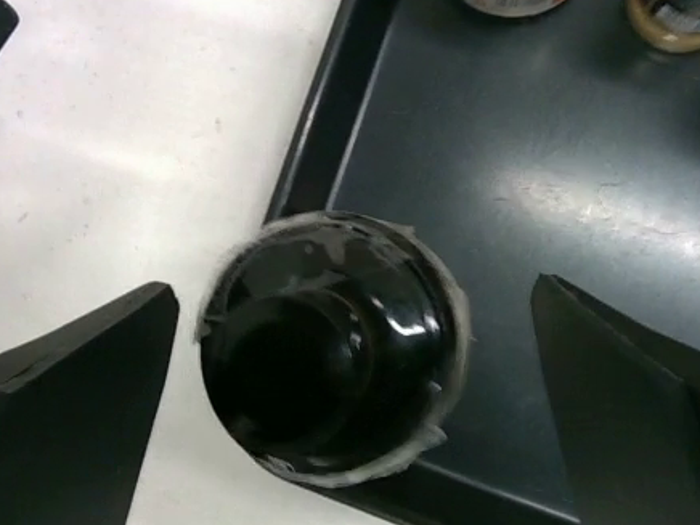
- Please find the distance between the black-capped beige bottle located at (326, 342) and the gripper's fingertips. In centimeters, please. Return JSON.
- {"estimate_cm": 4.0}
